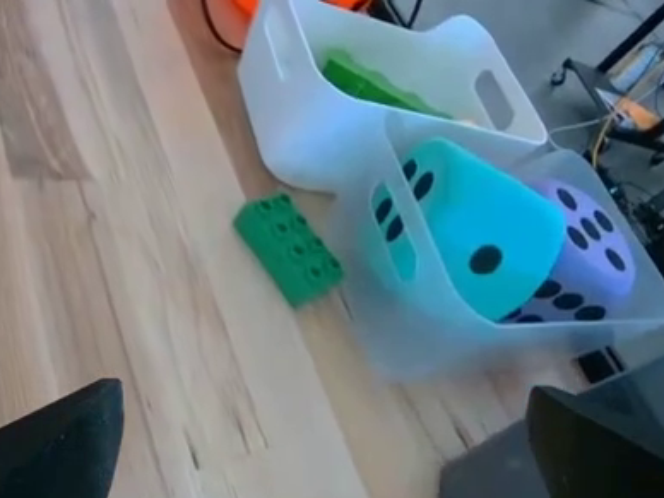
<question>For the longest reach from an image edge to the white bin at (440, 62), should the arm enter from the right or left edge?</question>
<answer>left</answer>
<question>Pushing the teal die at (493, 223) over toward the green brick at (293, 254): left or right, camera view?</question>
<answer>left</answer>
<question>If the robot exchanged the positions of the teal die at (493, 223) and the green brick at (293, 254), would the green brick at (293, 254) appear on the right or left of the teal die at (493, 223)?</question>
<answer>right</answer>
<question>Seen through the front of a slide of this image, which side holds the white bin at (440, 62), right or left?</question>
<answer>right</answer>
